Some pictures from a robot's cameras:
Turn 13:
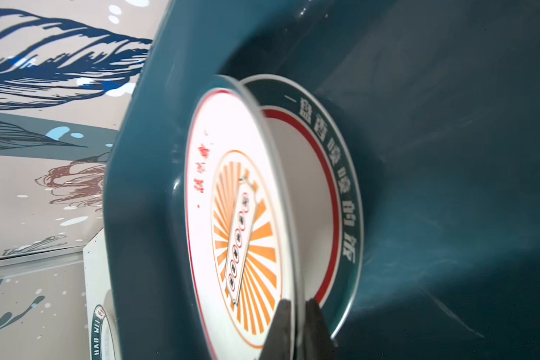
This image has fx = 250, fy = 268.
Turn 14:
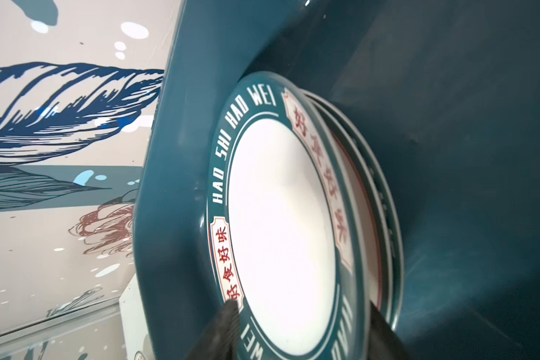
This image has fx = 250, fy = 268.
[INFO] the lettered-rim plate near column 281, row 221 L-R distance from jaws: left: 8 millimetres
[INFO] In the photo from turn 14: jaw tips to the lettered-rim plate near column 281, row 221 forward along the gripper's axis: 62 millimetres
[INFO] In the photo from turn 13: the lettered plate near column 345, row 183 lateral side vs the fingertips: right
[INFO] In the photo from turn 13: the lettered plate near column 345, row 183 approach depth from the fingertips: 40 millimetres
